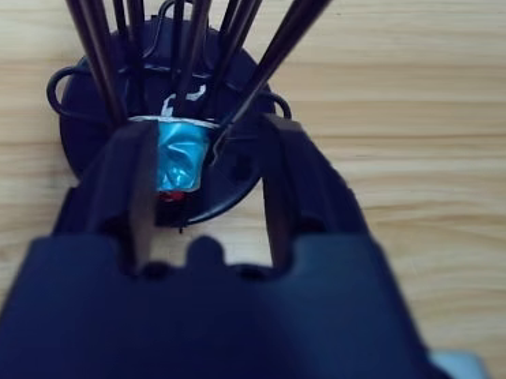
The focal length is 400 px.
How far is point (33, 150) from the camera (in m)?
0.205
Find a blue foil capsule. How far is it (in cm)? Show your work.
Pixel: (180, 157)
Opposite edges: (171, 191), (179, 119)
Size in the image = sqrt((179 - 171)^2 + (191 - 119)^2) = 72 px
Real size ≈ 2.6 cm
Distance from the camera = focal length * real size / size in the image = 400 * 2.6 / 72 = 14.4 cm
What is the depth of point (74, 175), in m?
0.204
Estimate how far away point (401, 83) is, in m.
0.242
